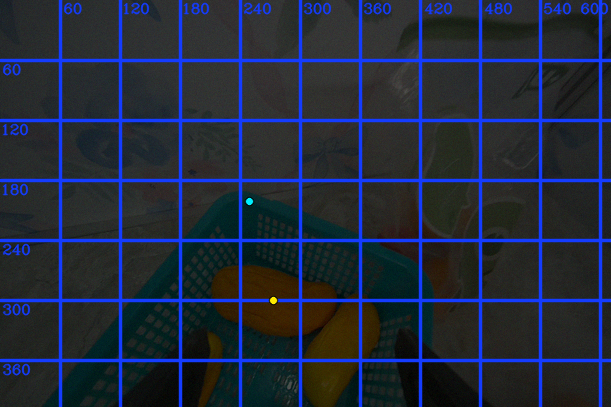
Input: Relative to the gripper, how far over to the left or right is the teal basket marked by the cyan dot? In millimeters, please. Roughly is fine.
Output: left 67 millimeters
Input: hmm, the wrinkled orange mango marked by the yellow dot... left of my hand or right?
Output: left
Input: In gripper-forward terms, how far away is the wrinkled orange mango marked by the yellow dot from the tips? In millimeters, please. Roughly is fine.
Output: approximately 126 millimeters
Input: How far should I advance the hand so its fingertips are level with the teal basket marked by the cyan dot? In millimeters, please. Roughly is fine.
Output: approximately 197 millimeters
